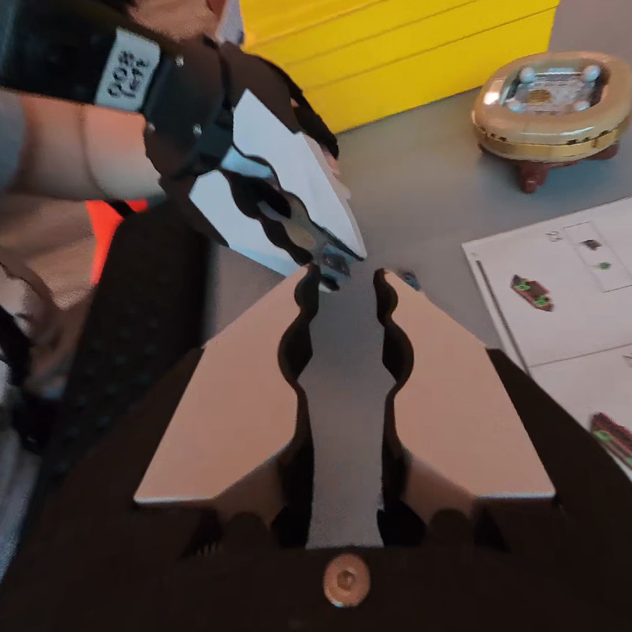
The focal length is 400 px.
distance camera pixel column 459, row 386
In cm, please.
8.1 cm

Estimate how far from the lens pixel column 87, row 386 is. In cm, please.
28.4 cm

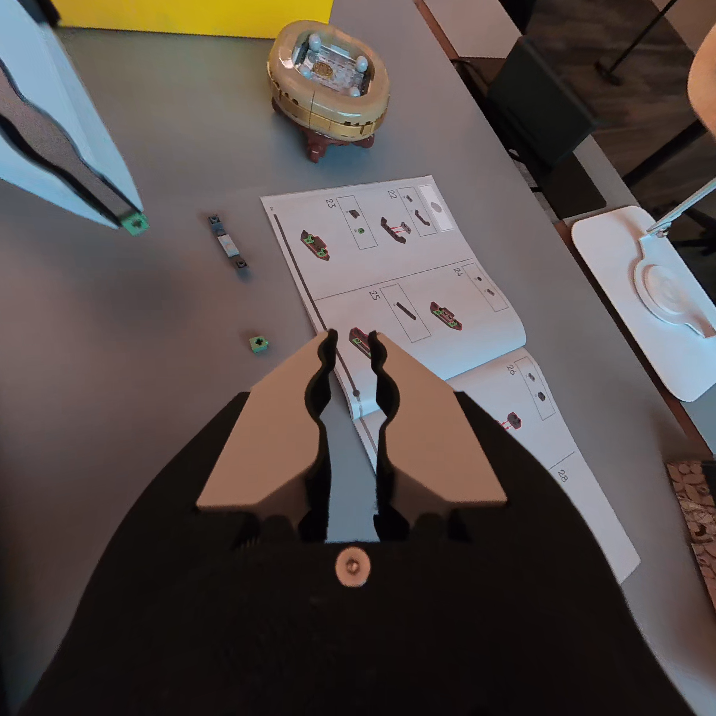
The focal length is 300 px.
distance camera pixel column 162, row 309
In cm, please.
20.0 cm

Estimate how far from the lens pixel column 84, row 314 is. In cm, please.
18.7 cm

